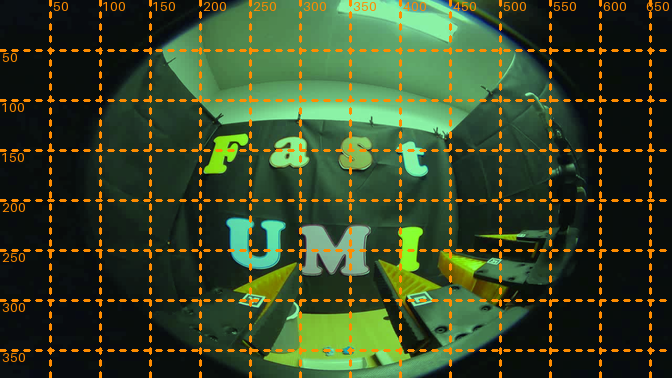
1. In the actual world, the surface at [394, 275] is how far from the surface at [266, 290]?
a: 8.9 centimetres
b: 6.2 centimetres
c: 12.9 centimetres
a
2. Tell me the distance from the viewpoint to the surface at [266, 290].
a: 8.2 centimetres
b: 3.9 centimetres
a
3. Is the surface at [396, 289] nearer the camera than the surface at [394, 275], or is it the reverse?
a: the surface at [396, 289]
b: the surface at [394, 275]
a
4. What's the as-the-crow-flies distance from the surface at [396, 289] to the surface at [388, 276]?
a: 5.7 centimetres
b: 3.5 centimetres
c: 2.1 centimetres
c
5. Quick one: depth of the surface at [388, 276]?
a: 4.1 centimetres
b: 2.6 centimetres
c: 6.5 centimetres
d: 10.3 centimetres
d
